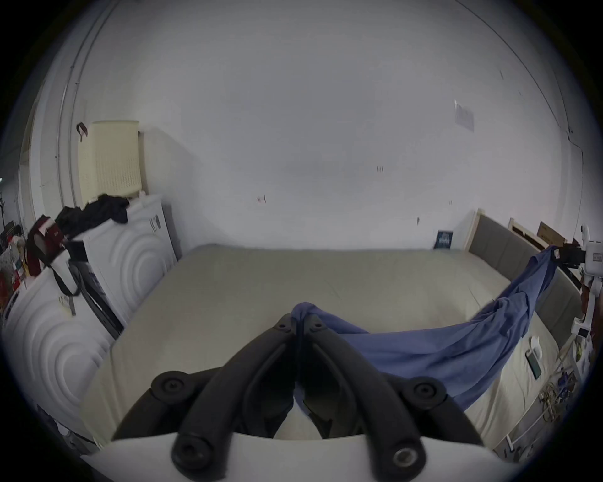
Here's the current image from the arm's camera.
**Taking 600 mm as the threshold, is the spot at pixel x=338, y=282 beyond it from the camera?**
yes

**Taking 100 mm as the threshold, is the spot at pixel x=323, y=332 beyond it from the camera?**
no

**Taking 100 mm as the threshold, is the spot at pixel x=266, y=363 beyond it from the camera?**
no

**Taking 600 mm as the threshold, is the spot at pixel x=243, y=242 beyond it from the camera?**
yes

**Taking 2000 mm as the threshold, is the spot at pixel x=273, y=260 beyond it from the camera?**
no

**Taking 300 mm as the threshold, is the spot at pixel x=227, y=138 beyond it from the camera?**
yes

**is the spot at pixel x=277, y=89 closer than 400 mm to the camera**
no

